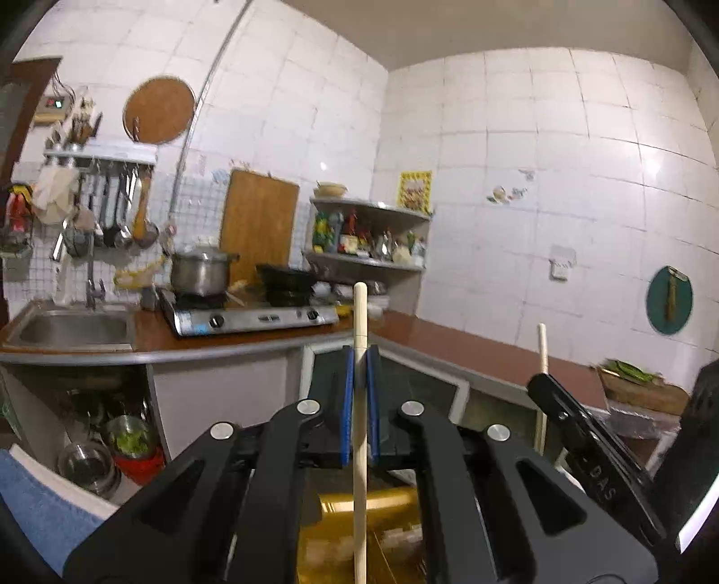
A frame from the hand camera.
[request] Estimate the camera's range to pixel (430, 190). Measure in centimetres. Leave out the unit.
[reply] 166
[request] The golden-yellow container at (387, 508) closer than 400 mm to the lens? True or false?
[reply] true
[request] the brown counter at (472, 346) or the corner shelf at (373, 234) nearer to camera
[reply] brown counter
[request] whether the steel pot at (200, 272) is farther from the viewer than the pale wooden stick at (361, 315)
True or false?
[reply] true
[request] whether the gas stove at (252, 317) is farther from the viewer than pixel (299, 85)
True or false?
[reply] false
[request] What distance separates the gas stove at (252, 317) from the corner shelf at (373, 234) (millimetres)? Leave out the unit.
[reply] 982
